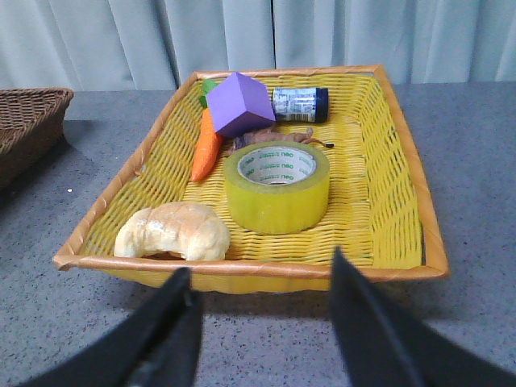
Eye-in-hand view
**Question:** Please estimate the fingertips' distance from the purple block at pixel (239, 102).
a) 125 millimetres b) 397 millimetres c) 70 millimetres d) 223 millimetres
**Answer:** b) 397 millimetres

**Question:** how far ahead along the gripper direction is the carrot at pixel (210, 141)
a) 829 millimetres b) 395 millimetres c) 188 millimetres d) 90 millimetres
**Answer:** b) 395 millimetres

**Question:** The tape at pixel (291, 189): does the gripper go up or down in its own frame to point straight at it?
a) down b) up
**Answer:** a) down

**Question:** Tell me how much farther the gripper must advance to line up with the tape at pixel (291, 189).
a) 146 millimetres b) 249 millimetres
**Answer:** b) 249 millimetres

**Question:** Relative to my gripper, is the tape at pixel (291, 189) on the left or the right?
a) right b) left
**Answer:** a) right

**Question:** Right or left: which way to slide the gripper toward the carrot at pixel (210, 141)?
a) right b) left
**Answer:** b) left

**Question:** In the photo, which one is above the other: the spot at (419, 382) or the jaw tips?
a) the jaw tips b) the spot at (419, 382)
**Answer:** a) the jaw tips

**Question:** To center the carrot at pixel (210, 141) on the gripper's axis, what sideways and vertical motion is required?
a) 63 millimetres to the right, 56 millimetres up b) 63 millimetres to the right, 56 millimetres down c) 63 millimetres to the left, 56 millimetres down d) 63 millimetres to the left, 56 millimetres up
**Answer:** c) 63 millimetres to the left, 56 millimetres down

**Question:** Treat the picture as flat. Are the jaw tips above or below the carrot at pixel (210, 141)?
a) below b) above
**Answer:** a) below

